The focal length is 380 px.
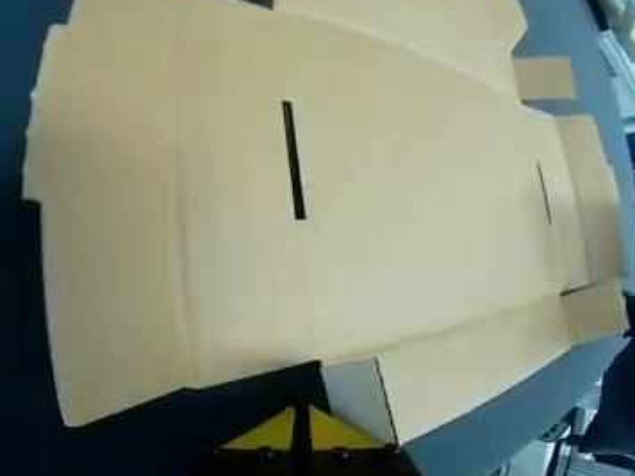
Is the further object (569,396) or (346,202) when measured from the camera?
(569,396)

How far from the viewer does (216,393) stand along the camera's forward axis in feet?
0.350

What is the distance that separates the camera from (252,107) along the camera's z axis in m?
0.123

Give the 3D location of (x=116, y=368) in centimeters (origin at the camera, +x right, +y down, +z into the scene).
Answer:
(-5.7, 3.6, 9.1)

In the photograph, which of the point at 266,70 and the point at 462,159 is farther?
the point at 462,159

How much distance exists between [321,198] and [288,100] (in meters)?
0.039

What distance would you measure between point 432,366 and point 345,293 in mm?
59

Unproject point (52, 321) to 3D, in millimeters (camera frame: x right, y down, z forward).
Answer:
(-73, 21, 83)

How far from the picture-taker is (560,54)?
1.065ft

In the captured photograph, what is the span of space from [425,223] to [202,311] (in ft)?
0.335

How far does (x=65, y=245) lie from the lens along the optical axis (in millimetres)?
89

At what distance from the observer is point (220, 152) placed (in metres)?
0.116

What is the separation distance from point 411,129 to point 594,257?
21.3 centimetres

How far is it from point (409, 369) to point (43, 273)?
14.0 centimetres

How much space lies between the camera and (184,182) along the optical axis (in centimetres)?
10.9

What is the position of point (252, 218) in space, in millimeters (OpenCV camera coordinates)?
(-21, -6, 119)

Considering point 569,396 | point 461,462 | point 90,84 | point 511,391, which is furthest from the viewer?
point 569,396

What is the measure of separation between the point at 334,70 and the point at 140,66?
3.01 inches

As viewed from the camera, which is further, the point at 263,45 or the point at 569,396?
the point at 569,396

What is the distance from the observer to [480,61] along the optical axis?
0.685 ft

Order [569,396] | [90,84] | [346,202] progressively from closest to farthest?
1. [90,84]
2. [346,202]
3. [569,396]

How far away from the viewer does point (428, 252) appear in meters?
0.160

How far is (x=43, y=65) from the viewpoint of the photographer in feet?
0.285
